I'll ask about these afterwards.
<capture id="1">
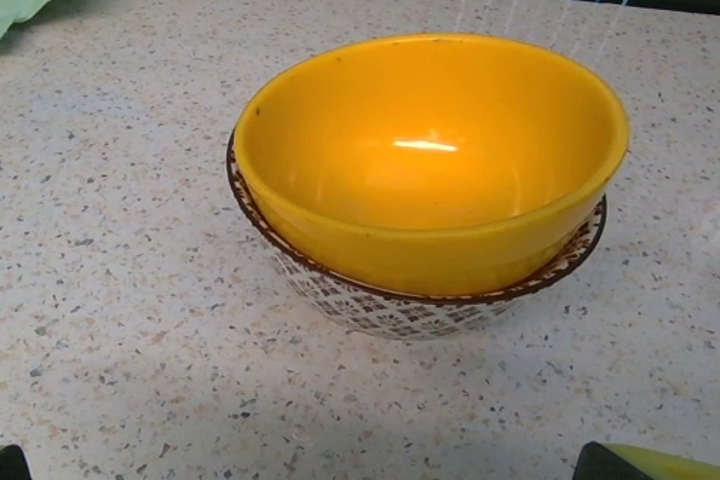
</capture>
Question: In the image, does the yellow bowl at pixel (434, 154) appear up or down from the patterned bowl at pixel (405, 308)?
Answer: up

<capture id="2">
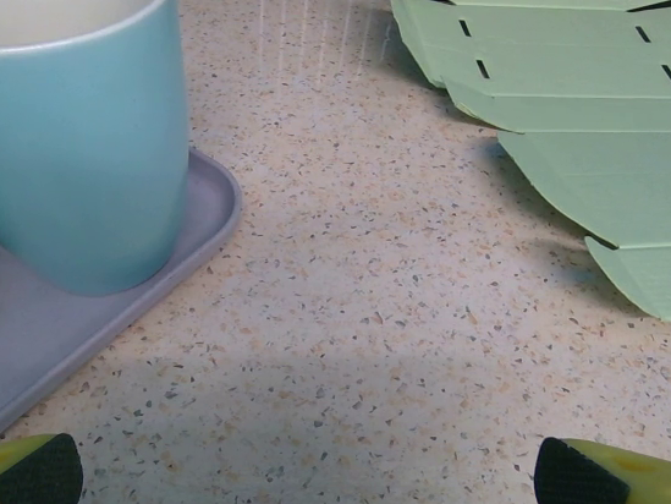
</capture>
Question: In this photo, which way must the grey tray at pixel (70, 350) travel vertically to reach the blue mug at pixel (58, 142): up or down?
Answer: up

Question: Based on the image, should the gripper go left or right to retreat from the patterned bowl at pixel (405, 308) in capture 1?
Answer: left

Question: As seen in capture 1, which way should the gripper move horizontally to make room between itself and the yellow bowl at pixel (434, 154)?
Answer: left

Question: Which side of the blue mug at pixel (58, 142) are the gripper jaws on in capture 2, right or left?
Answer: right

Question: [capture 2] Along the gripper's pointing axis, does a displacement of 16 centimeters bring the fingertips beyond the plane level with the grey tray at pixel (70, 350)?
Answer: Yes

